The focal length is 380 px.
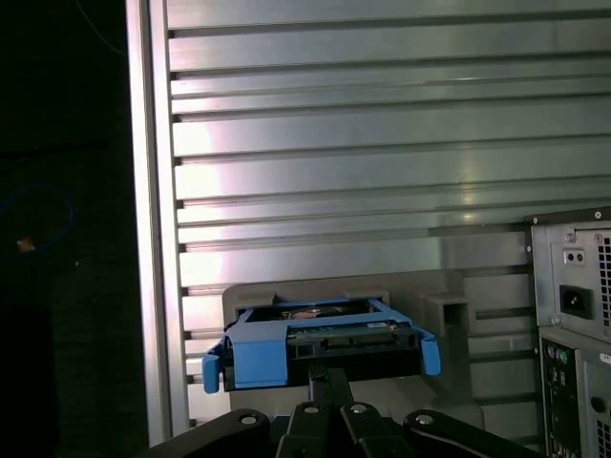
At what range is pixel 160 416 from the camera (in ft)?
1.104

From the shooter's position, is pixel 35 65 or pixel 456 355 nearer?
pixel 456 355

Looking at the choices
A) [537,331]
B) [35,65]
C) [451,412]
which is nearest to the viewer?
[451,412]

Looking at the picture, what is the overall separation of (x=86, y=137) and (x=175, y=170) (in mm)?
1008

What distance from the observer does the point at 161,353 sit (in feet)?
1.119

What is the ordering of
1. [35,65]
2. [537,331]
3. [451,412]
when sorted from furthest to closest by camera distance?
1. [35,65]
2. [537,331]
3. [451,412]

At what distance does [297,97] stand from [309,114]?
0.062 feet

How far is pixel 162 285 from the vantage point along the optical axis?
347 mm

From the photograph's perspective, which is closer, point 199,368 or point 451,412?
point 451,412

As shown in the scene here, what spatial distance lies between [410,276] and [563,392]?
15.4cm

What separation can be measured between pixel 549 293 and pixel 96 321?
1.174 m

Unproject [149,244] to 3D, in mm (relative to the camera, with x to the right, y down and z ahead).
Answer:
(-142, 10, 341)

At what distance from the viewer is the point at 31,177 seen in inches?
44.87

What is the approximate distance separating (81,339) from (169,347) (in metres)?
0.976

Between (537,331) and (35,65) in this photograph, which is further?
(35,65)

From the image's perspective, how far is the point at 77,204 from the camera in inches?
44.81

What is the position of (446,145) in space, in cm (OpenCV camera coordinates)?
(13.1, -8.2, 35.2)

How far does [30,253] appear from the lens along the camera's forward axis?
112.8cm

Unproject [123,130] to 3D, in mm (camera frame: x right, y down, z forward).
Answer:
(-561, -318, 1153)

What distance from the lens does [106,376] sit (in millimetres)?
1118

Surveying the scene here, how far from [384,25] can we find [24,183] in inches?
48.05

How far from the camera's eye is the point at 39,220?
1134mm

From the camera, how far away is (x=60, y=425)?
110.9 centimetres
